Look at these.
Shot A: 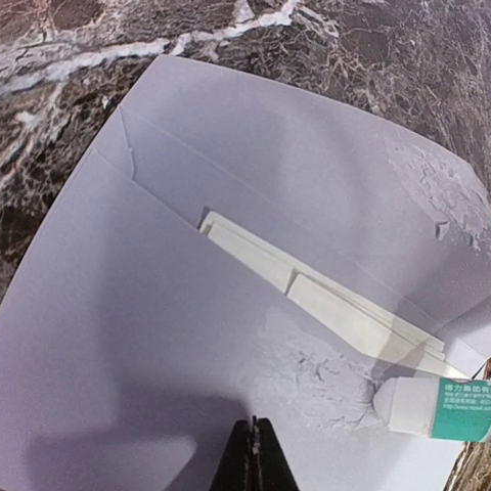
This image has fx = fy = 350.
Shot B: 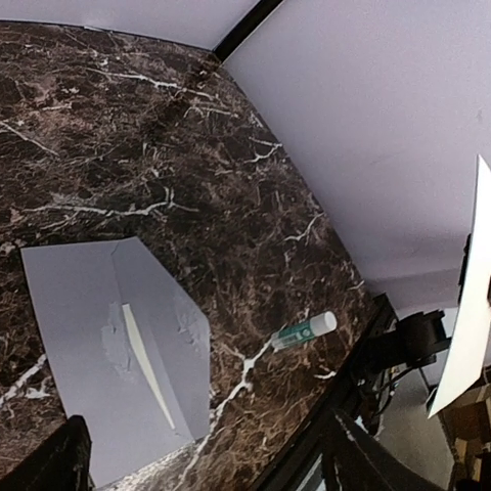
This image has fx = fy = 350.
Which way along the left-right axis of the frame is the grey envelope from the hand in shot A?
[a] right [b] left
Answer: b
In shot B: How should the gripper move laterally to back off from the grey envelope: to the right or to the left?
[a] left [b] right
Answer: b
